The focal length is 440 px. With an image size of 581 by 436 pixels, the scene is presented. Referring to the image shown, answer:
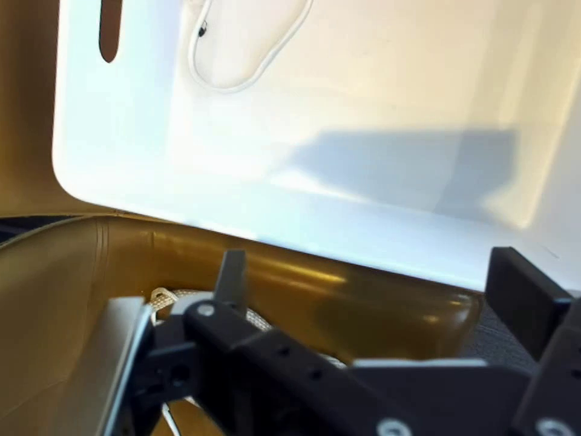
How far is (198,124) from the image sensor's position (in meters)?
0.435

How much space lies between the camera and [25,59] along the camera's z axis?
33.5 cm

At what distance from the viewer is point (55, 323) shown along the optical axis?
456 mm

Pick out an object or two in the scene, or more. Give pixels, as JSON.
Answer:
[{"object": "thin white cord", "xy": [229, 90]}]

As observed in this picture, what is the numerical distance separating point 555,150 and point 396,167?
0.135 metres

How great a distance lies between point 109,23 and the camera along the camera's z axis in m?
0.328

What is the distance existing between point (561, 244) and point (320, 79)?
0.808 feet

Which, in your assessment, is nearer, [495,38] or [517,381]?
[517,381]

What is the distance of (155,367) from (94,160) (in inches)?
10.47

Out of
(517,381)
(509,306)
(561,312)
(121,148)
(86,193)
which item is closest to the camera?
(517,381)

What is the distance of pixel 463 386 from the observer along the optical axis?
8.7 centimetres

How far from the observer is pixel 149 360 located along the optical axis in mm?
102

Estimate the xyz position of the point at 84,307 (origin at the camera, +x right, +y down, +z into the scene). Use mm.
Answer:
(-224, 98, 483)

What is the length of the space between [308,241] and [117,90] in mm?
199

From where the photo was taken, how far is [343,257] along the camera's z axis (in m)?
0.279

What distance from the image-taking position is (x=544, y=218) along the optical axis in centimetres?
38.9

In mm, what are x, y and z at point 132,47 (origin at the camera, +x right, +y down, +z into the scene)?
(-127, -137, 357)

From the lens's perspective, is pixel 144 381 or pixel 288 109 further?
pixel 288 109
